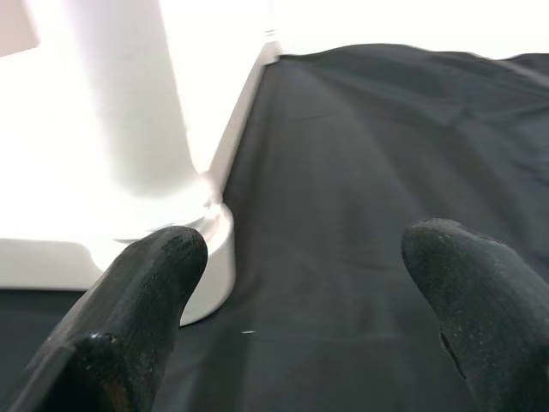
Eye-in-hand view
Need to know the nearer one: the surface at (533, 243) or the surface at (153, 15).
the surface at (153, 15)
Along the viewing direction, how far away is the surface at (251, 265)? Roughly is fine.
22 cm
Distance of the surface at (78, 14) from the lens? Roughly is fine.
9 cm
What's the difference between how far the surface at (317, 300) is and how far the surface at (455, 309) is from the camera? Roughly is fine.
12 cm
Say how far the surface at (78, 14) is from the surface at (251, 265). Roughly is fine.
16 cm
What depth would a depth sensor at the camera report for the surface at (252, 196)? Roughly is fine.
28 cm
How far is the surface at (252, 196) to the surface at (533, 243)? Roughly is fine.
20 cm
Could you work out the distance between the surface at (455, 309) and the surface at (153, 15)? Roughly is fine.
11 cm
